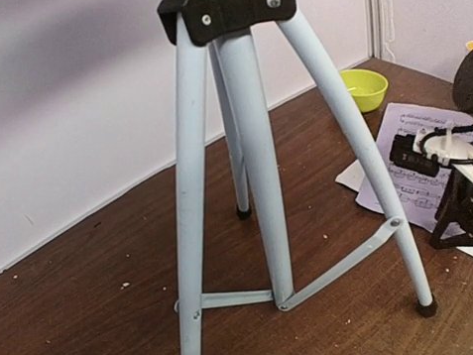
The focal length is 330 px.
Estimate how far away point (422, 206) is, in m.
0.36
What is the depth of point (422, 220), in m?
0.35
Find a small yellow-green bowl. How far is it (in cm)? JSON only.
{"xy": [362, 85], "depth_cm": 56.0}
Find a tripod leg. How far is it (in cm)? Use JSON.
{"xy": [190, 56], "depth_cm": 12.8}
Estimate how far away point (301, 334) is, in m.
0.30
